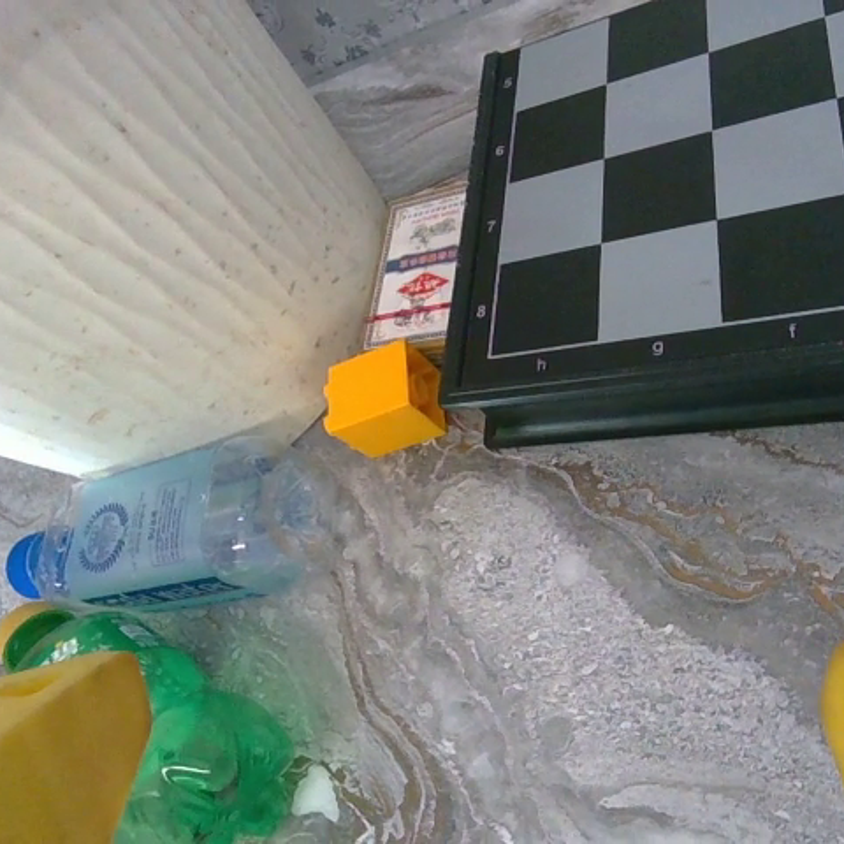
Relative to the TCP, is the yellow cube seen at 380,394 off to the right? nope
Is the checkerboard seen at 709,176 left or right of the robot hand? right
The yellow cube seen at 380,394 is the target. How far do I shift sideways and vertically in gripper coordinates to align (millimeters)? left by 40 mm, down by 35 mm
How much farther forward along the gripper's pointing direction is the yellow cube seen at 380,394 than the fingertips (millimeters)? 184 mm
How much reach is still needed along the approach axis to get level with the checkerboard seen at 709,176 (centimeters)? 18 cm
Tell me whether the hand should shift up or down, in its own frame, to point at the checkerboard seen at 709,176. up
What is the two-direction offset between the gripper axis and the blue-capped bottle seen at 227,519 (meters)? left by 0.09 m, down by 0.07 m
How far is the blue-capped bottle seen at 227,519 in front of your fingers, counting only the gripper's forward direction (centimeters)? 14 cm
